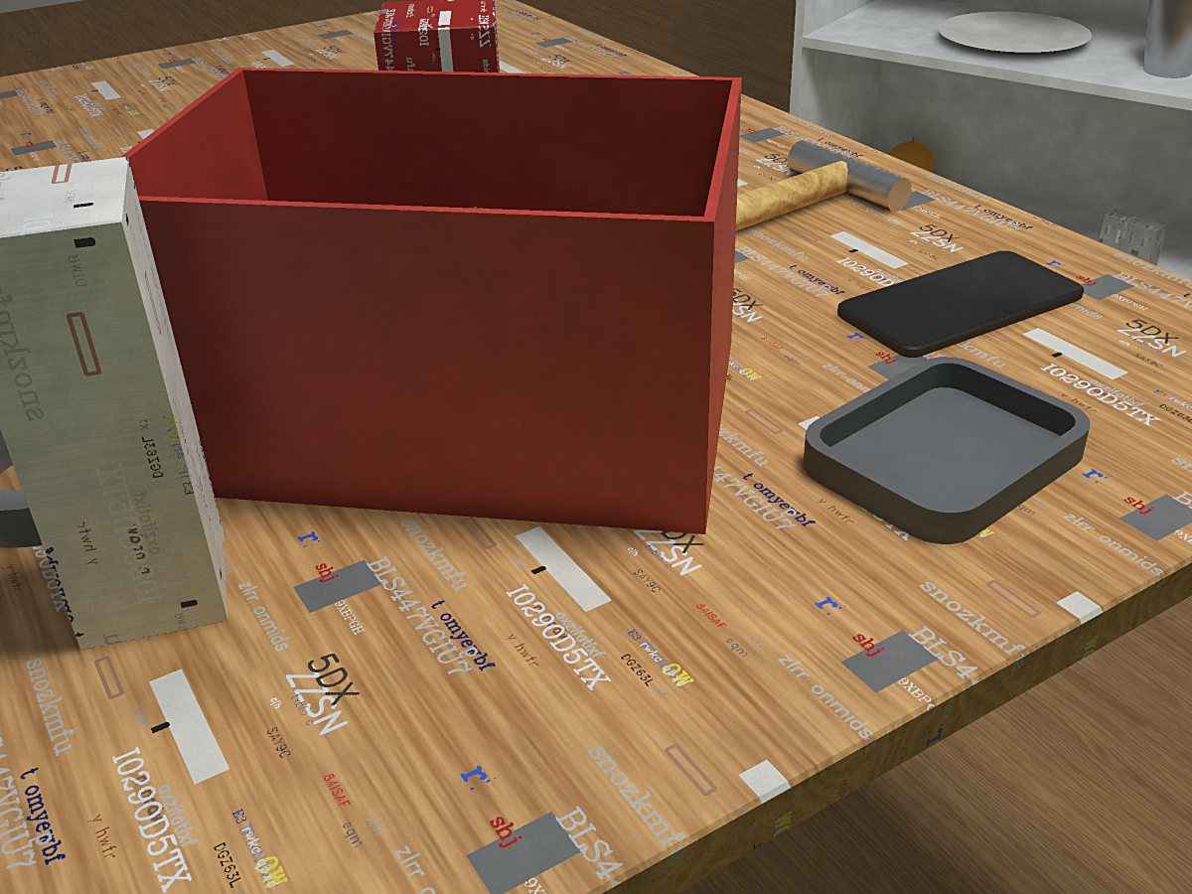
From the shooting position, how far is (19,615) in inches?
22.66

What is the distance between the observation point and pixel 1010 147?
199.7 centimetres

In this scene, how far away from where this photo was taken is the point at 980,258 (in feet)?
2.777

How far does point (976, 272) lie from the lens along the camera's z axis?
32.63 inches

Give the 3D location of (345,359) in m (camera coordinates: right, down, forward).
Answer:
(-0.122, -0.043, 0.586)

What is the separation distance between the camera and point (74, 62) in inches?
154.73

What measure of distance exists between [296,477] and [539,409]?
0.468 ft

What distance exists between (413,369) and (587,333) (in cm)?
8.9

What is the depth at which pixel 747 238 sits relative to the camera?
905mm

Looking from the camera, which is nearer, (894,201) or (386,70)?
(386,70)

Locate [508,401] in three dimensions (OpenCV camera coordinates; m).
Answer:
(-0.043, -0.022, 0.585)

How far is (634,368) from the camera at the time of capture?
1.849 feet

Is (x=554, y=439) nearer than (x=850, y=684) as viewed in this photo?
No

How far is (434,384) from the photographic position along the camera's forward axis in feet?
1.925

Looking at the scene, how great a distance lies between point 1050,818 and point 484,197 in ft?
3.336

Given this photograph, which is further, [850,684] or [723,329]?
[723,329]

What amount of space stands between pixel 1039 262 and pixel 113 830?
0.694 m
